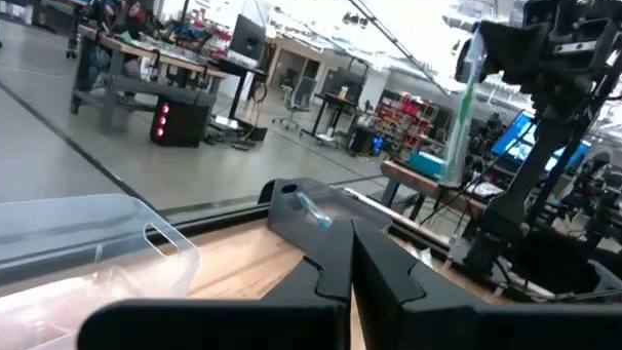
<question>What's the spatial distance between pixel x=334, y=77 and pixel x=143, y=175? Measure in m. Just the number.</question>
<answer>3.49</answer>
<question>What's the distance from my viewpoint to pixel x=334, y=77? Measure in m. Just the number.</question>
<answer>5.31</answer>
<question>Pixel x=567, y=271 — depth? Measure in m. Just the number.</question>
<answer>1.66</answer>
